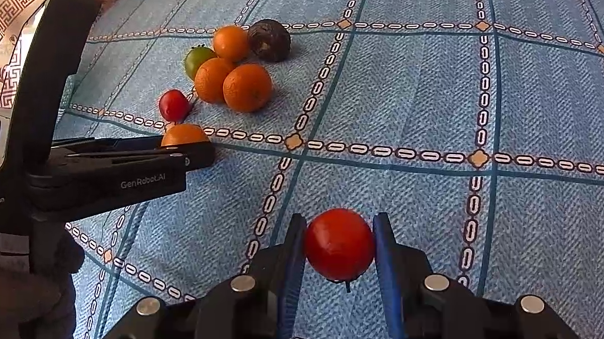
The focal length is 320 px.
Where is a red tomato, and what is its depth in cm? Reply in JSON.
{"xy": [339, 244], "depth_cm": 10.6}
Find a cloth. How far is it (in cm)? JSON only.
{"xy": [523, 91], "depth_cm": 20.7}
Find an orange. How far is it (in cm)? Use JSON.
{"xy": [183, 133], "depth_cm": 21.3}
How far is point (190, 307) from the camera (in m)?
0.070
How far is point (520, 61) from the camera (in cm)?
22.3
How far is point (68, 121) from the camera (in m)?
0.297
